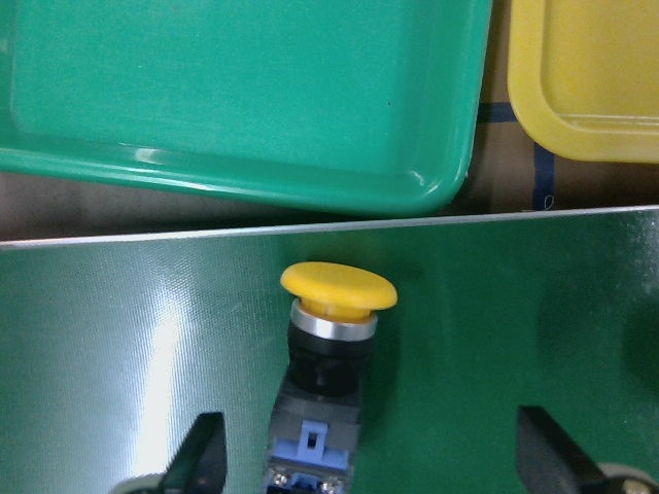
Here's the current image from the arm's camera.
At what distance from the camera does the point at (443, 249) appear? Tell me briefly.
Close to 18 cm.
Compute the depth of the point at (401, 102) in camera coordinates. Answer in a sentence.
I'd estimate 23 cm.
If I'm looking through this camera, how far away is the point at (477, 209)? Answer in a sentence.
It's roughly 24 cm from the lens.
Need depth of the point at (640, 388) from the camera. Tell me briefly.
Somewhere near 18 cm.
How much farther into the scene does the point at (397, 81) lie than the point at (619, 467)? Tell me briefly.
Close to 6 cm.
